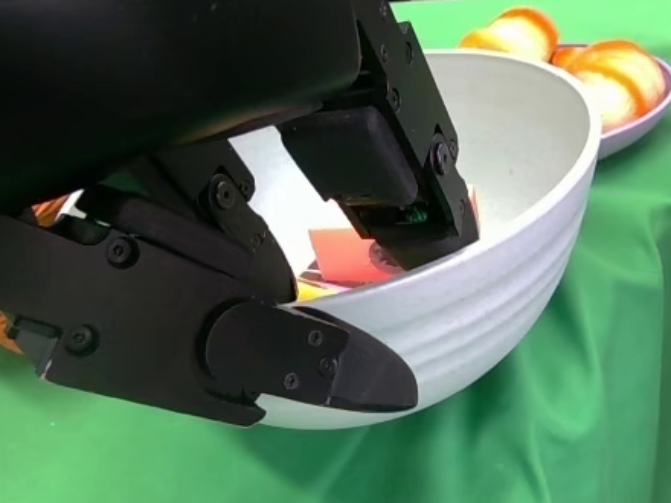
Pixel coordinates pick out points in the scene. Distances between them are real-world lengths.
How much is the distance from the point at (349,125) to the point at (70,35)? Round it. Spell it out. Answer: Seven centimetres
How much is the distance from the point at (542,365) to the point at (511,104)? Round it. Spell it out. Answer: Twelve centimetres
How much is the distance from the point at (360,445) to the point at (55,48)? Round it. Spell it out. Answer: Nineteen centimetres
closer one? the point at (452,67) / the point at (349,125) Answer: The point at (349,125)
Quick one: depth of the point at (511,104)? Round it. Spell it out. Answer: Twenty-eight centimetres
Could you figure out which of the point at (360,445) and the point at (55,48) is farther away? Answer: The point at (360,445)
